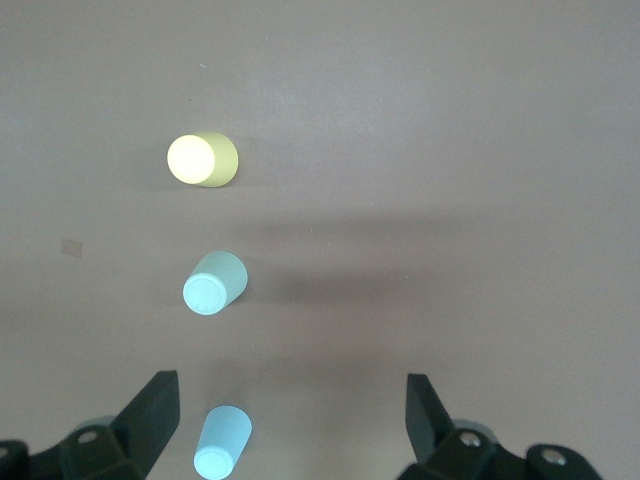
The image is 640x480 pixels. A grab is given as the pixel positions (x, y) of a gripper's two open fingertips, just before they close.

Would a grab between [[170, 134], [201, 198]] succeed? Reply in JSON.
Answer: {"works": true}

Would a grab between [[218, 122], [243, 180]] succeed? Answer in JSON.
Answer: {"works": false, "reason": "slips"}

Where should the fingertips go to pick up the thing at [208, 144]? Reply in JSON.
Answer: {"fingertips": [[201, 126], [204, 193]]}

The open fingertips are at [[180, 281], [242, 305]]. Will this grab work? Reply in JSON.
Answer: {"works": true}

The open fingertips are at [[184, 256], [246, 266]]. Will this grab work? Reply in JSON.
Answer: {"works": false, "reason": "slips"}

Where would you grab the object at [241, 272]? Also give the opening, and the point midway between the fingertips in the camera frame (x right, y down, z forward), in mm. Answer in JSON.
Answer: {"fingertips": [[190, 261], [238, 305]], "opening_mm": 86, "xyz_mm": [-144, 57, 516]}

